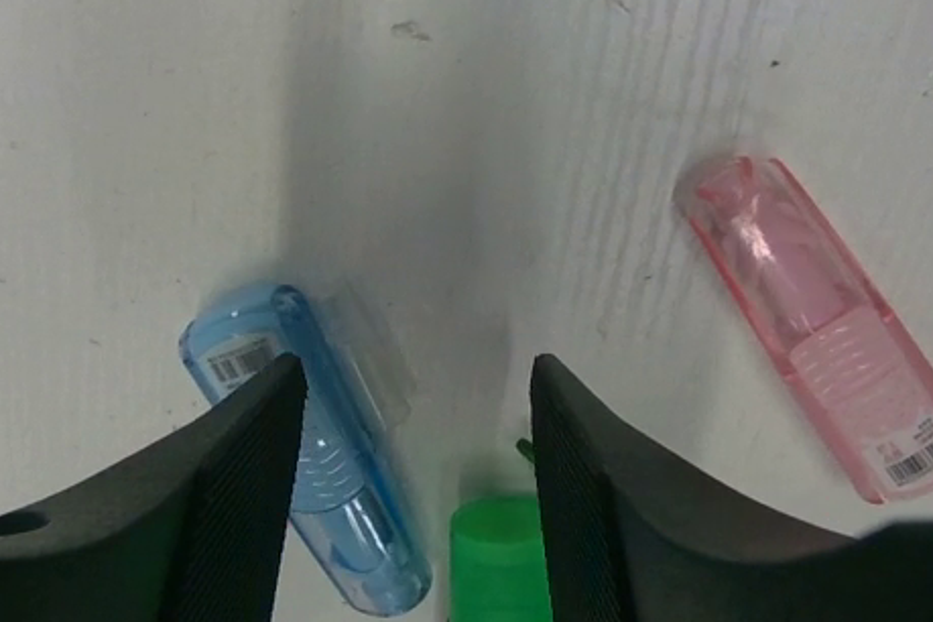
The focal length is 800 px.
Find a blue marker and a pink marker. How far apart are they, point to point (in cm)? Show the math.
Blue marker: pixel (346, 503), depth ≈ 17.0 cm
Pink marker: pixel (838, 344), depth ≈ 15.4 cm
Gap across the image ≈ 10.4 cm
Depth gap = 17.0 - 15.4 = 1.6 cm
Straight-line distance = √(gap across the image² + depth gap²) = √(10.4² + 1.6²) = 10.5 cm
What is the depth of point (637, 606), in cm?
7.5
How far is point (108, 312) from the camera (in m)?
0.166
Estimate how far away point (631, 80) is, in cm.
14.7
